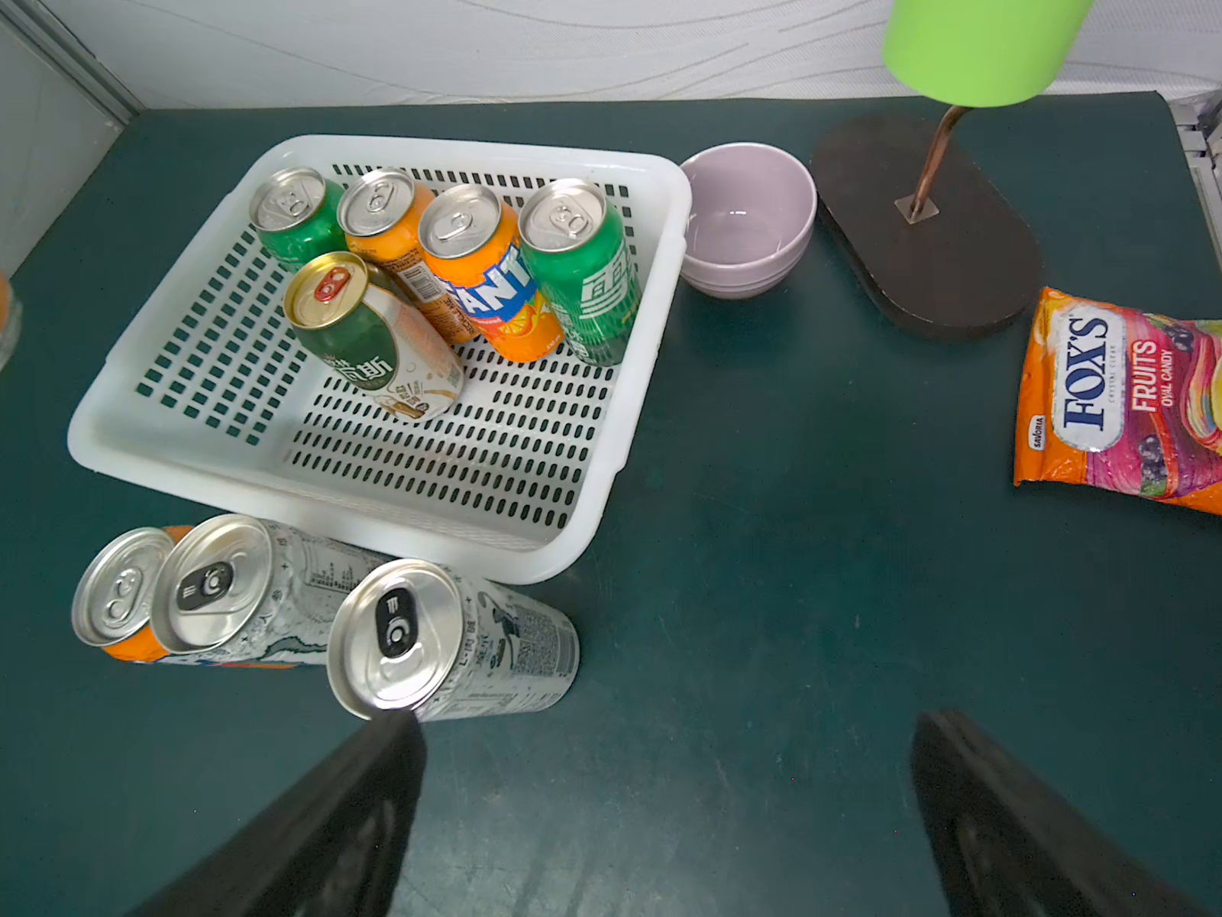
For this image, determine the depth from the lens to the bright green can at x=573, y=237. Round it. around 12 in
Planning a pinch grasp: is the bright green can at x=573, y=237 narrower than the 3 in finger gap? yes
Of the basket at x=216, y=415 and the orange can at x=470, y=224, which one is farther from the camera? the basket
